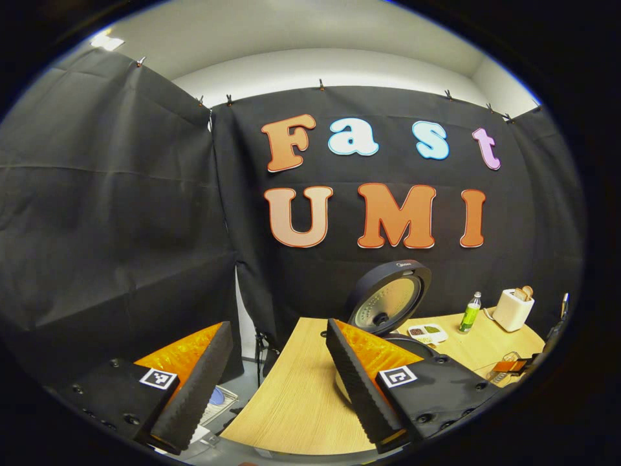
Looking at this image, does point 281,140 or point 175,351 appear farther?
point 281,140

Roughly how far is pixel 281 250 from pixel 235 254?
26.5cm

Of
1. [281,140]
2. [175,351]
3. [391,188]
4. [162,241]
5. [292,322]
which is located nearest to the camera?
[175,351]

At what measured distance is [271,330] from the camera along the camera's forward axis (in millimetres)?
1103

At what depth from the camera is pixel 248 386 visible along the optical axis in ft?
3.097

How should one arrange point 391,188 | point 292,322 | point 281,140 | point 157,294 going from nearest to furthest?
point 157,294, point 391,188, point 281,140, point 292,322

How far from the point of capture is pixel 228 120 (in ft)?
3.169

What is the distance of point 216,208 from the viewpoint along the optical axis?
941mm

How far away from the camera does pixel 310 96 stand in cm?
86.9

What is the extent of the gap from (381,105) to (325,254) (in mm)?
872

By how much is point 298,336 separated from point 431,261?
2.213 ft

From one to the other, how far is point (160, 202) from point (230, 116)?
76.2 cm

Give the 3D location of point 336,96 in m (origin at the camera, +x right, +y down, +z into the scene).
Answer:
(0.170, -0.783, 0.840)

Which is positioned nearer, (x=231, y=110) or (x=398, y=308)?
(x=398, y=308)

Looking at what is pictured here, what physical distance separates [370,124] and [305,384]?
115.9cm

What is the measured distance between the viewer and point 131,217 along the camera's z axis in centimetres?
45.1

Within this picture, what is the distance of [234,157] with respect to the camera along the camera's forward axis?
3.228 ft

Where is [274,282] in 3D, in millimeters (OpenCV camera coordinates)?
(-188, 304, 1074)

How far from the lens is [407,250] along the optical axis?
827 mm

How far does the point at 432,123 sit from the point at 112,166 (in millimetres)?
1308

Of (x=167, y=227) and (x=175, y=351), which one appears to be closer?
(x=175, y=351)

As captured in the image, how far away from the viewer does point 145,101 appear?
453 millimetres

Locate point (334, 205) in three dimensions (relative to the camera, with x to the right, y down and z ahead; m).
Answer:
(0.107, -0.134, 0.887)
